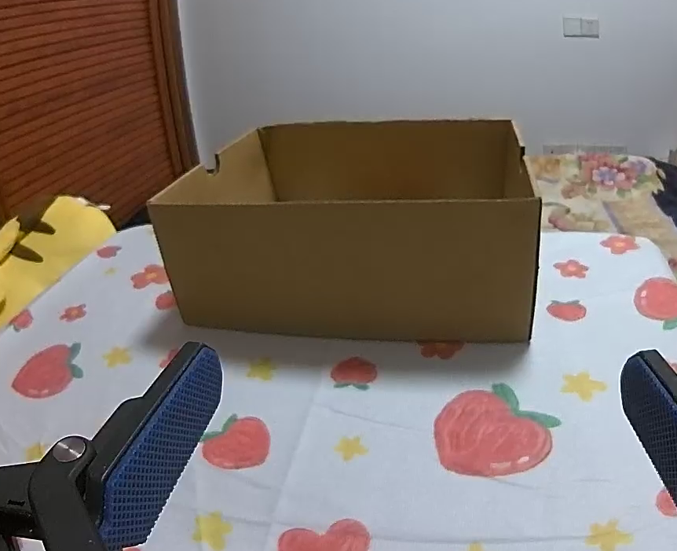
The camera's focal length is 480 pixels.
[INFO] camera range to the point at (515,165): 414mm
[INFO] larger camera distance the point at (428,449) or the point at (309,105): the point at (309,105)
[INFO] camera depth of the point at (542,59): 1845mm
[INFO] depth reading for the point at (466,302): 345mm
[INFO] the point at (290,300) depth: 382mm
